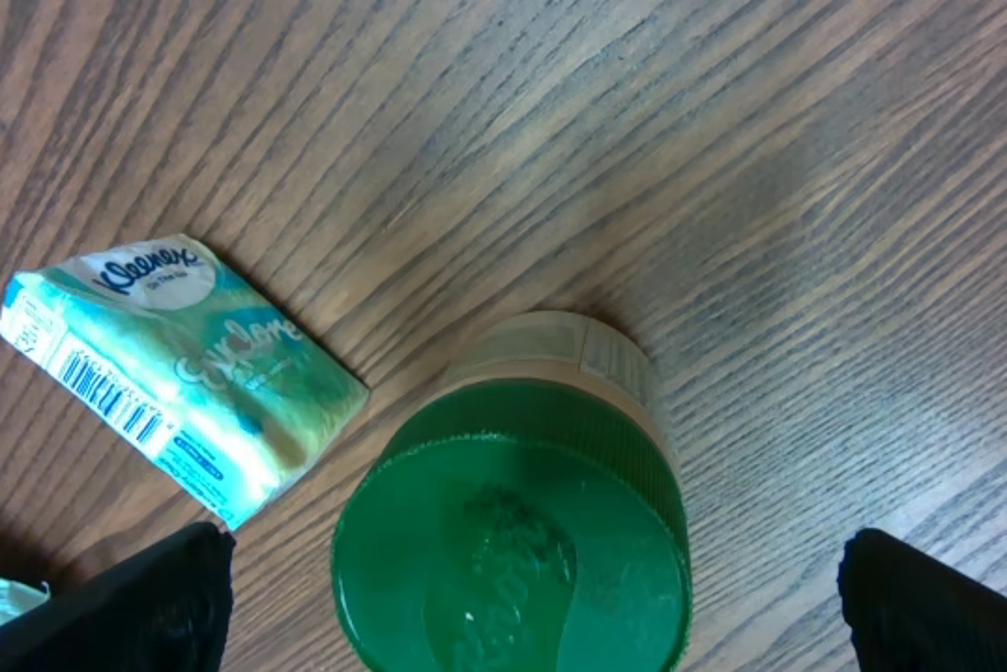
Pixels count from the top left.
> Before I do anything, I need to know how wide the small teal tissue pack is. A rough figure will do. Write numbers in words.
fifty-two millimetres
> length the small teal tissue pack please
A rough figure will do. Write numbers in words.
seventy-six millimetres
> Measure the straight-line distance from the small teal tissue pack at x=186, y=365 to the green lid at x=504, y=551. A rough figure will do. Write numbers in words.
ninety-six millimetres
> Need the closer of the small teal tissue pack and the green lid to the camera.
the green lid
